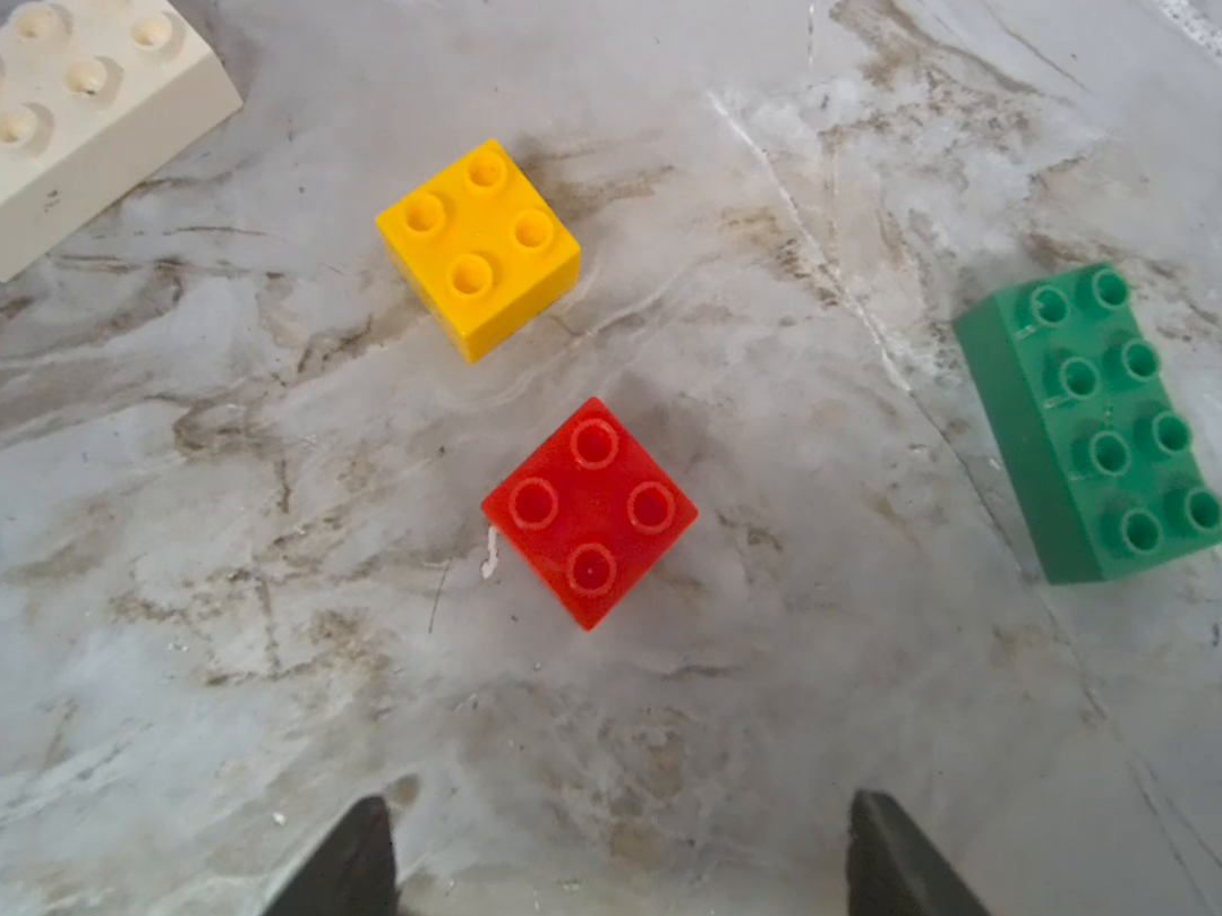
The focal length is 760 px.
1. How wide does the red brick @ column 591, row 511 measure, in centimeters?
Looks like 3.1 centimeters.
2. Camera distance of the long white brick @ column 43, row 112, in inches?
Looks like 6.1 inches.
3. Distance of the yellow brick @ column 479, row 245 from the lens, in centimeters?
Maybe 16.2 centimeters.
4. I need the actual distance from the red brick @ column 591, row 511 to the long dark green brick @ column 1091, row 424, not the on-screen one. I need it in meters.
About 0.112 meters, straight-line.
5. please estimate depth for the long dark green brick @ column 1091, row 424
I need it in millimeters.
The long dark green brick @ column 1091, row 424 sits about 169 millimeters away.
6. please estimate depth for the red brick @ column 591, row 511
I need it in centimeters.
It's 15.1 centimeters away.
